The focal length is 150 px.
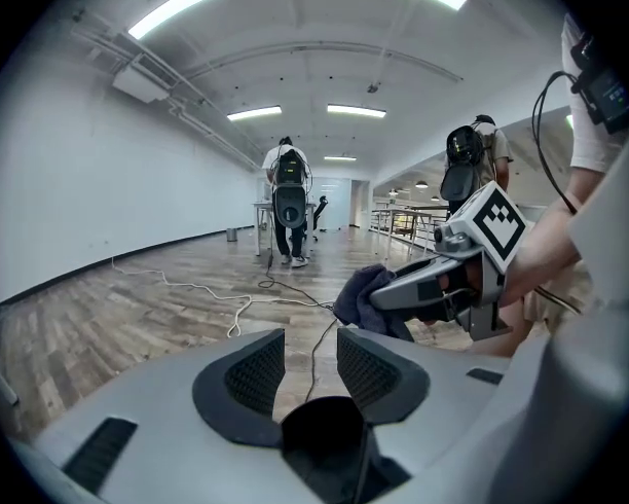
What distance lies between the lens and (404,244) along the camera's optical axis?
3.389 meters

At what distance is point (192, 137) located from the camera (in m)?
2.666

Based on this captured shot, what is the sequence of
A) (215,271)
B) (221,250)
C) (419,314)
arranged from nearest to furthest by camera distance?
(419,314) < (215,271) < (221,250)

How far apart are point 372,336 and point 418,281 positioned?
8.1cm

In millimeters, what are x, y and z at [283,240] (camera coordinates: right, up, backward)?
(-386, 147, -1883)

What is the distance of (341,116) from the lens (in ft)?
10.305

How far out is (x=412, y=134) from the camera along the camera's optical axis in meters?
3.025

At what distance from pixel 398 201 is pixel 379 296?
19.479 ft

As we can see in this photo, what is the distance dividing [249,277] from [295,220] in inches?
29.01

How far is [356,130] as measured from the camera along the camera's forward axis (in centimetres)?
363.2

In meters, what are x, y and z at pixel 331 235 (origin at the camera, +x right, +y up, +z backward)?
(0.493, 0.493, -4.465)

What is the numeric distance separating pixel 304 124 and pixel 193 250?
4132 millimetres

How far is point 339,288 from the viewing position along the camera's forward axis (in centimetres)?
129.0

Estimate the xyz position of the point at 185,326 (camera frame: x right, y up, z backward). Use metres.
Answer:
(-0.727, -0.421, -0.668)

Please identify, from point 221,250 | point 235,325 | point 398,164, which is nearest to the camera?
point 235,325

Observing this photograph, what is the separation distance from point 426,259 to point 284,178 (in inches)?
63.55

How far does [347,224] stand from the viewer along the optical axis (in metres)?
5.348

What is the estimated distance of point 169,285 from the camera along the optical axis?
42.43 inches

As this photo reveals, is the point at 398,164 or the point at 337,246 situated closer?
the point at 337,246

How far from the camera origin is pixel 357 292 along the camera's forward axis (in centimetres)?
16.9

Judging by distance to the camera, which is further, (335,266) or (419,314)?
(335,266)

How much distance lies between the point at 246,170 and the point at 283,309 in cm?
596.5

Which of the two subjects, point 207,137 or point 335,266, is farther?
point 207,137
